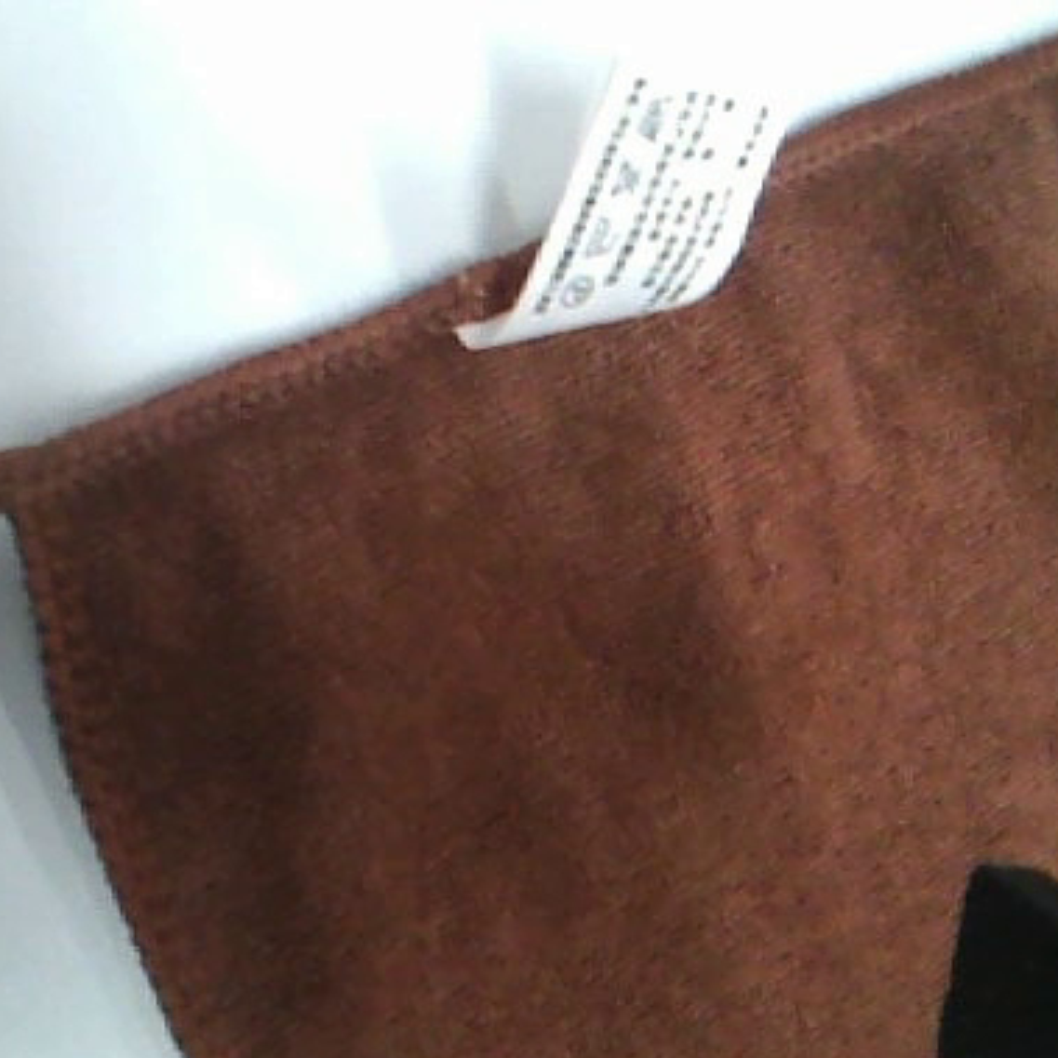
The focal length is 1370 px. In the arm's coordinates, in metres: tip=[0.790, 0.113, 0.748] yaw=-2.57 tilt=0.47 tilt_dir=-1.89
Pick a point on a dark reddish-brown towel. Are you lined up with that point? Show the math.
Dark reddish-brown towel: pixel (556, 713)
Where the gripper would land: (337, 901)
Error right in the picture ≈ 0.025 m
Error up in the picture ≈ 0.019 m
Picture right, in the arm's axes = (cos(yaw), sin(yaw)) = (cos(-2.57), sin(-2.57)) = (-0.841, -0.541)
Picture up, in the arm's axes = (-sin(yaw), cos(yaw)) = (0.541, -0.841)
Move = error right × picture right + error up × picture up = 0.025 × (-0.841, -0.541) + 0.019 × (0.541, -0.841) = (-0.011, -0.030) m
Target = tip + move = (0.790, 0.113) + (-0.011, -0.030) = (0.779, 0.083) m
Length of the move = √((-0.011)² + (-0.030)²) = 0.032 m
Lined up (within 0.02 m)? 0.032 ≥ 0.02, so no
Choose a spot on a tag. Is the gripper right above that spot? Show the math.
Tag: pixel (674, 160)
Where the gripper would land: (337, 901)
Error right in the picture ≈ 0.031 m
Error up in the picture ≈ 0.076 m
Picture right, in the arm's axes = (cos(yaw), sin(yaw)) = (cos(-2.57), sin(-2.57)) = (-0.841, -0.541)
Picture up, in the arm's axes = (-sin(yaw), cos(yaw)) = (0.541, -0.841)
Move = error right × picture right + error up × picture up = 0.031 × (-0.841, -0.541) + 0.076 × (0.541, -0.841) = (0.015, -0.081) m
Target = tip + move = (0.790, 0.113) + (0.015, -0.081) = (0.805, 0.032) m
Length of the move = √(0.015² + (-0.081)²) = 0.082 m
Lined up (within 0.02 m)? 0.082 ≥ 0.02, so no
